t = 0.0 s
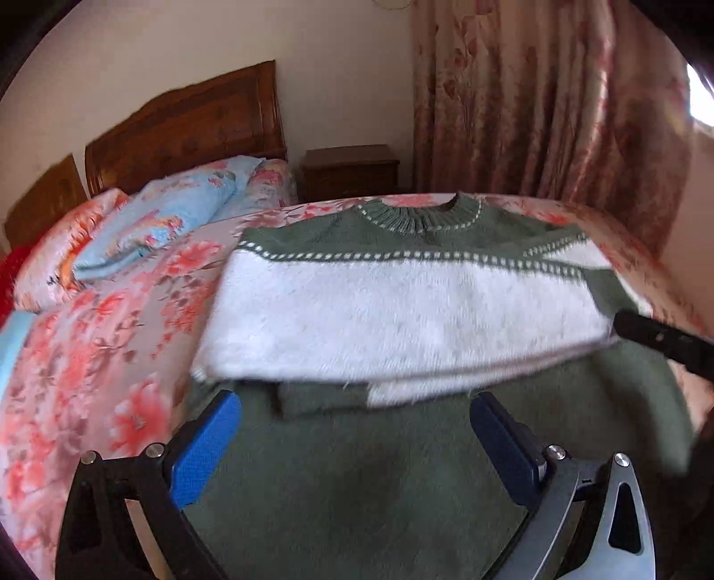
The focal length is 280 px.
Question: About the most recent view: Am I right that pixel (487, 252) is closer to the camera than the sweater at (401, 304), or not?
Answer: No.

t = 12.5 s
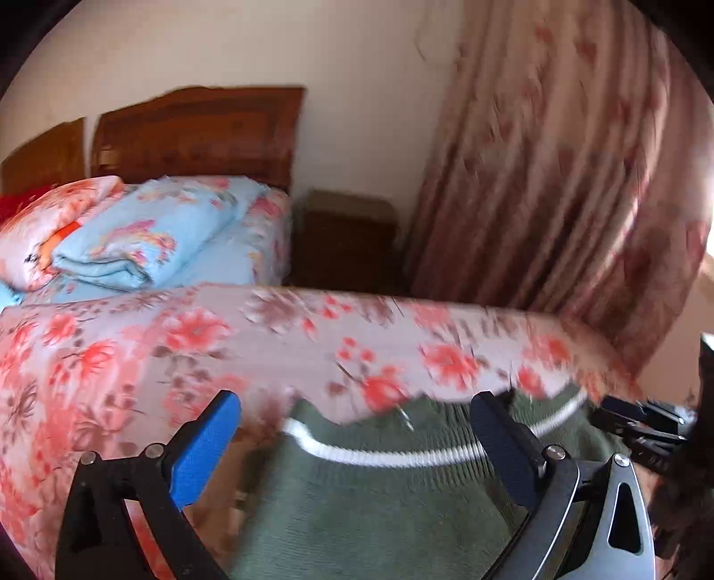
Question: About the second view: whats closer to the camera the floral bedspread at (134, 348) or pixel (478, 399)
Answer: Pixel (478, 399).

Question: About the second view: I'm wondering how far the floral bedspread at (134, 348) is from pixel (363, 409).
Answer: 0.247 m.

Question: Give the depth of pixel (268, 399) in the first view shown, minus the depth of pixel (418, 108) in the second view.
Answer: -0.996 m.

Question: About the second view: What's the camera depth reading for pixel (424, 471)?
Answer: 0.173 m.

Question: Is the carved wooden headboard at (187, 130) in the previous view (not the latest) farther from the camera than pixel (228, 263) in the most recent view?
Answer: Yes.

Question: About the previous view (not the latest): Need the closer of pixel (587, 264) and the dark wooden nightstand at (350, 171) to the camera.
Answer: Pixel (587, 264).

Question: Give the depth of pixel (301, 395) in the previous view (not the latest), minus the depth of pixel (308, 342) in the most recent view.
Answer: -0.135 m.

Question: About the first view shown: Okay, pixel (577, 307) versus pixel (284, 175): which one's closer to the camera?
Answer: Pixel (577, 307).

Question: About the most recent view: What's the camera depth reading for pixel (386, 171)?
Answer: 1.397 m.

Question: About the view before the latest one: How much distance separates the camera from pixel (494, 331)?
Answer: 0.163 m.

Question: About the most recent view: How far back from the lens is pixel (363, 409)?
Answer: 0.232 m.

